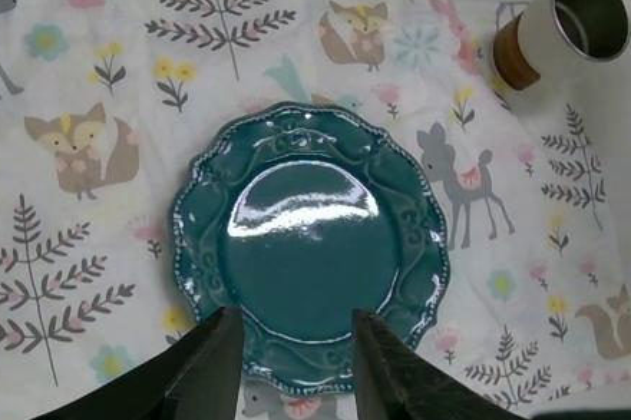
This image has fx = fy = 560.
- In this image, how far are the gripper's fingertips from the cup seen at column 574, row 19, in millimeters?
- 440 millimeters
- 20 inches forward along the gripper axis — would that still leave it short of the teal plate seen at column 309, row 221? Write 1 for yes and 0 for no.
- 0
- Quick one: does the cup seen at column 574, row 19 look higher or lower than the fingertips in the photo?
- higher
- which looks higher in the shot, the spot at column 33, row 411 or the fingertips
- the fingertips
